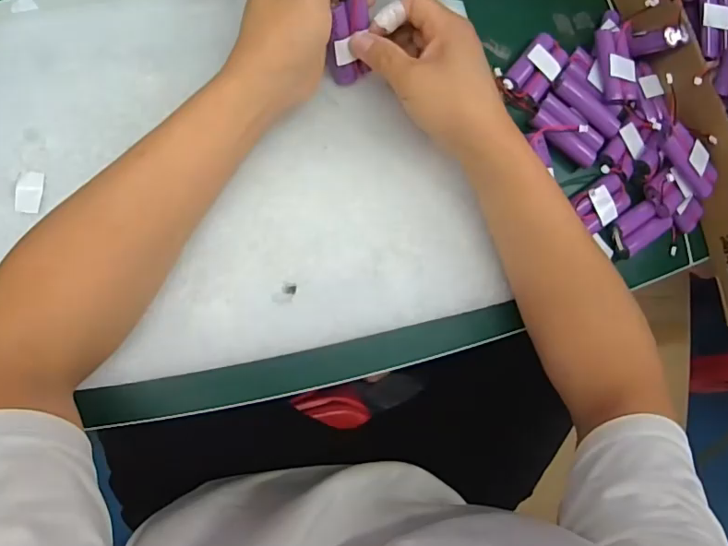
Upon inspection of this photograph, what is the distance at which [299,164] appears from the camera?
15.44 inches

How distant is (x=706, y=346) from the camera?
1492mm

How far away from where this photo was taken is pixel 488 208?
0.394 meters

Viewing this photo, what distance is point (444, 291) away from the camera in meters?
0.410

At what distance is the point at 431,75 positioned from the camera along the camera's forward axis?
0.345 meters

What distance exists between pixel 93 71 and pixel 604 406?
0.441 m

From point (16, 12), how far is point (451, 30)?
1.086 feet

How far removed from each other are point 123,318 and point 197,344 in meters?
0.065

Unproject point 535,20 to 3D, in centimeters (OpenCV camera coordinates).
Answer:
(16.3, -22.6, 46.8)

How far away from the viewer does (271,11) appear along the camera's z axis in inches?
11.97

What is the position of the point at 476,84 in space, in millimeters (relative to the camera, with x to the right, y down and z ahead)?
(74, -120, 347)

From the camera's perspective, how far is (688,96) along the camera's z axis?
44.4 centimetres

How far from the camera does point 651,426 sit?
13.25 inches

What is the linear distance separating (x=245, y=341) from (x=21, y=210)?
18.1cm

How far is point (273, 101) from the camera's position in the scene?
0.323m

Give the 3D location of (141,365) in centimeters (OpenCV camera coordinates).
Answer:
(-14.5, 6.5, 35.4)
